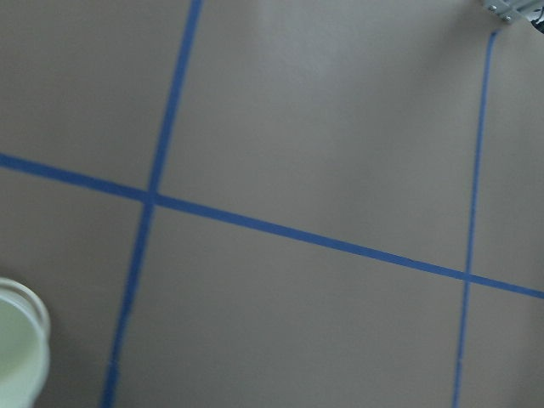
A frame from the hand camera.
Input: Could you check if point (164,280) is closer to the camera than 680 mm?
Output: yes
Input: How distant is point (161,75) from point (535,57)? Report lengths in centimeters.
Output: 57 cm
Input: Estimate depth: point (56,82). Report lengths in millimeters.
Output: 315 mm
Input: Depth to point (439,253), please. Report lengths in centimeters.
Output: 49 cm
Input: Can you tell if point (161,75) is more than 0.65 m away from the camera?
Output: no
